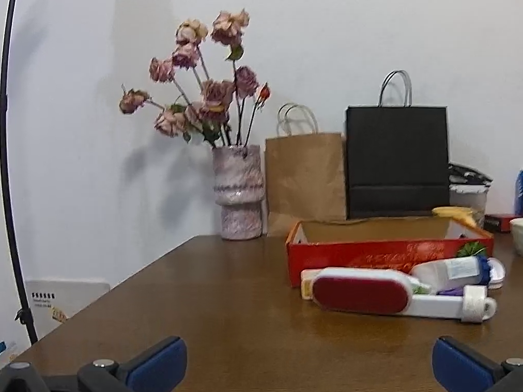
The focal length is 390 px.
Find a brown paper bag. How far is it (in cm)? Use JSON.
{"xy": [302, 166], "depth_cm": 98.6}
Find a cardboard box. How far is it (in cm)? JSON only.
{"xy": [400, 243], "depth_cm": 57.3}
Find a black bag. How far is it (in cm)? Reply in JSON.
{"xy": [394, 147], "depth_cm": 91.2}
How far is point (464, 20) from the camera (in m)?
0.917
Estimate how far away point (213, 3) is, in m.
0.949
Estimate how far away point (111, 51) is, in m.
0.991
